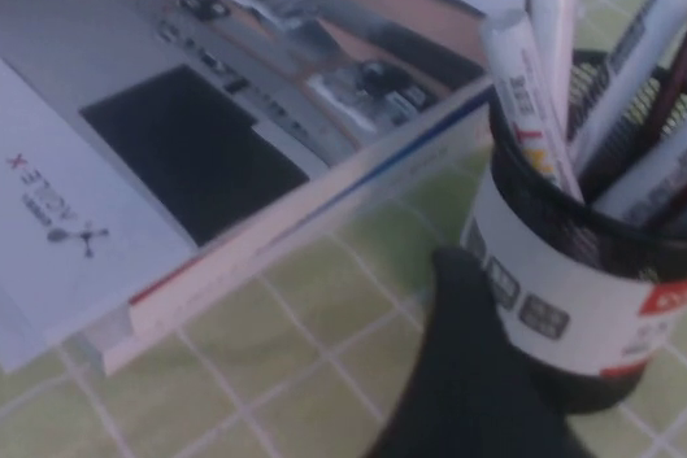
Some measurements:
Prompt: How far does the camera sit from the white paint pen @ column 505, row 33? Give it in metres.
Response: 0.223 metres

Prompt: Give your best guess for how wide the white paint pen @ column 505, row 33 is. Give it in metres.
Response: 0.014 metres

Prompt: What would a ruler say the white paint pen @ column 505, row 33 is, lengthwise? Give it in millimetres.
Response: 55 millimetres

